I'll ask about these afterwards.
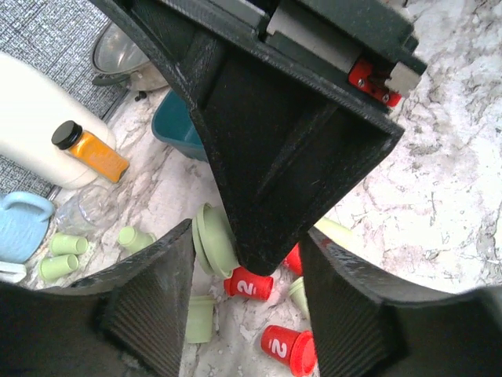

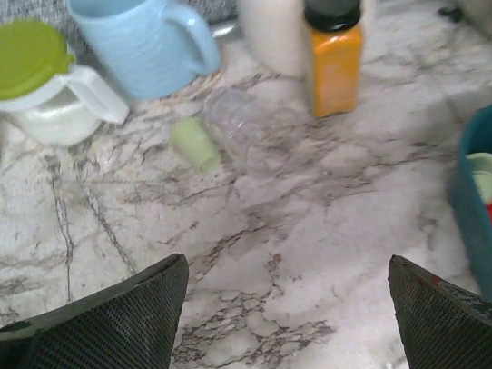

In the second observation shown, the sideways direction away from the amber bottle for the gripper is left.
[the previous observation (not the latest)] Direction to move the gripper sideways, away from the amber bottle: right.
